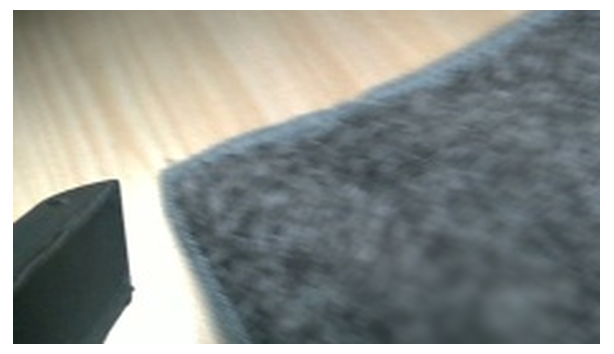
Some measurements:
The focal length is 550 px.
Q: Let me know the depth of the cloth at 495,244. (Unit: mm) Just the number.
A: 137
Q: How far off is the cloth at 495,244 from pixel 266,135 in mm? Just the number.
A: 67
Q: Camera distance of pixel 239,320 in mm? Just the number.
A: 135
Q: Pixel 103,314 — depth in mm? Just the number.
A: 83
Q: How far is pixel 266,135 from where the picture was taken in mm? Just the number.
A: 154
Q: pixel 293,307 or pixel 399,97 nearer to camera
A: pixel 293,307
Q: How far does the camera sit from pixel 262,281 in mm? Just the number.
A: 138
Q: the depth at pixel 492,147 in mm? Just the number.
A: 147
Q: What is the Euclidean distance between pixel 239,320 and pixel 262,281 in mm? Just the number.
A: 11
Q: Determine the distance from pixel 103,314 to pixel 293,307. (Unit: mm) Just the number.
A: 60
